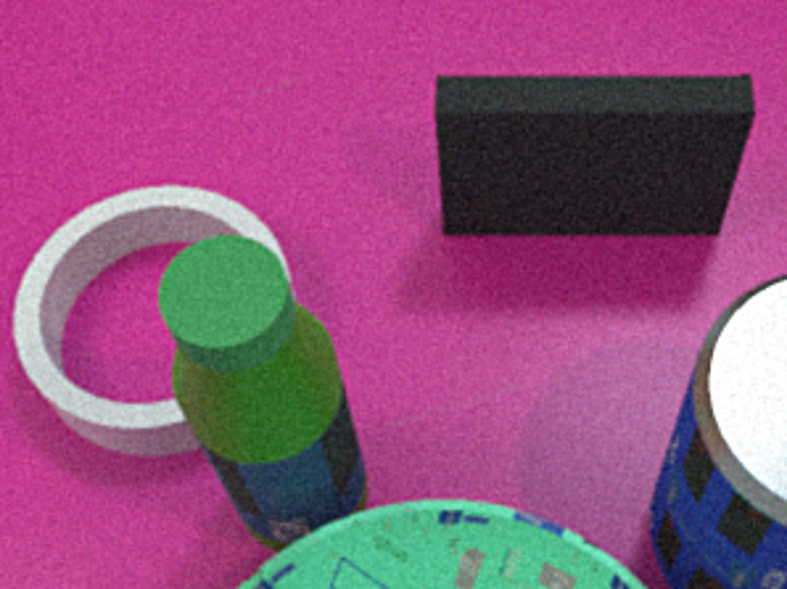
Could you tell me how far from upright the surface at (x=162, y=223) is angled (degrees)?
0 degrees
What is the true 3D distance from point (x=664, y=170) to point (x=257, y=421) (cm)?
17.6 cm
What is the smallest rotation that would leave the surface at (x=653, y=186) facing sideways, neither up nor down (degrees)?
0 degrees
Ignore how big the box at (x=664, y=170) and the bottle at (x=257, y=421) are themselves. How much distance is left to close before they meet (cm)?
8.6 cm
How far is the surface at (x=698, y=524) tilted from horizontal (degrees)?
90 degrees
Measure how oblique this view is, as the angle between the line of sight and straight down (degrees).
29 degrees
